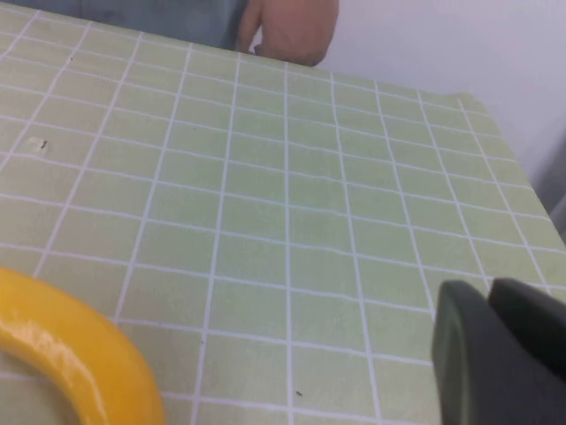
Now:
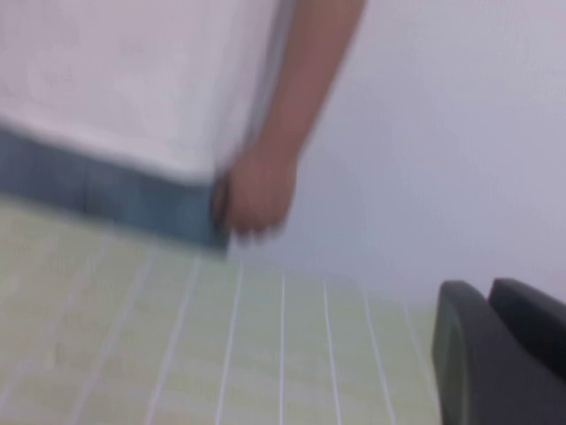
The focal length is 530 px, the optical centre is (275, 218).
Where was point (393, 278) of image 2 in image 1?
[407, 73]
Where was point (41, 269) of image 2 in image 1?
[17, 70]
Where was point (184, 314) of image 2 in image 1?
[180, 114]
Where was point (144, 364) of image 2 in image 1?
[142, 163]
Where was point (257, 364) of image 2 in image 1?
[262, 161]
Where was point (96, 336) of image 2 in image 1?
[88, 137]
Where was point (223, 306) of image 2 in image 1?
[222, 105]
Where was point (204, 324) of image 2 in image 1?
[203, 123]
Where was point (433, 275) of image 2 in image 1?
[450, 67]
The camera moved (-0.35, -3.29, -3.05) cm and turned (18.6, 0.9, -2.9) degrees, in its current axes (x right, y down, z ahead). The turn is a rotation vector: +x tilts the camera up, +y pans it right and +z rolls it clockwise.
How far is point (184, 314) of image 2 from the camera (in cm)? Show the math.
Match in image 1: (180, 114)
Lens distortion: small
Corrected for the turn = (180, 114) rotated by (-18.6, -0.9, 2.9) degrees = (173, 283)
Parallax in y = 283 - 314 = -31 px
Pixels from centre = 283 - 218 = 65 px
Depth = (focal length * move down - pixels from centre * move ahead) / parallax = (530 * (-3.29) - 65 * (-3.05)) / (-31) = (-1743.7 - (-198.25)) / (-31) = -1545.45 / (-31) = 49.9 cm
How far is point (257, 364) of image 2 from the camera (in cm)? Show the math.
Match in image 1: (262, 161)
Lens distortion: small
Corrected for the turn = (262, 161) rotated by (-18.6, -0.9, 2.9) degrees = (252, 334)
Parallax in y = 334 - 364 = -30 px
Pixels from centre = 334 - 218 = 116 px
Depth = (focal length * move down - pixels from centre * move ahead) / parallax = (530 * (-3.29) - 116 * (-3.05)) / (-30) = (-1743.7 - (-353.8)) / (-30) = -1389.9 / (-30) = 46.3 cm
